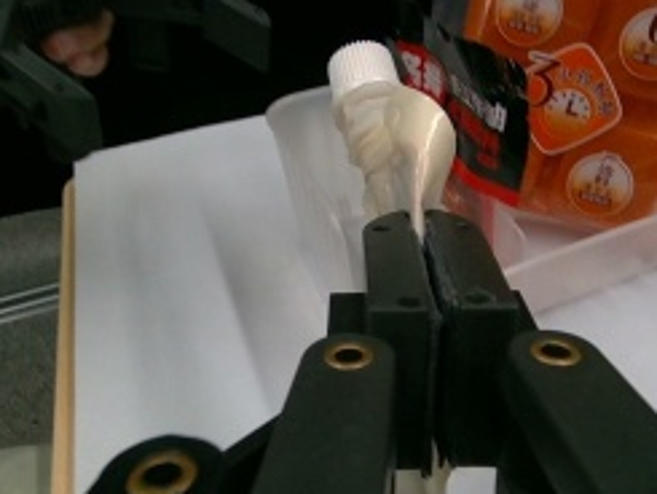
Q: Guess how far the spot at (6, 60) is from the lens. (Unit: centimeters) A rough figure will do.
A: 20 centimeters
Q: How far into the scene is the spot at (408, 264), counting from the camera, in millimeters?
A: 86 millimeters
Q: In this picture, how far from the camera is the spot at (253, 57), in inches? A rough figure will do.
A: 11 inches
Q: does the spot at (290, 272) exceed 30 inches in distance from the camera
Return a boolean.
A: false
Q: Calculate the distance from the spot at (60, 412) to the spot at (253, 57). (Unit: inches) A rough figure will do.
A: 8 inches
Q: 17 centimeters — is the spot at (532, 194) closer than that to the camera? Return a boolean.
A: false
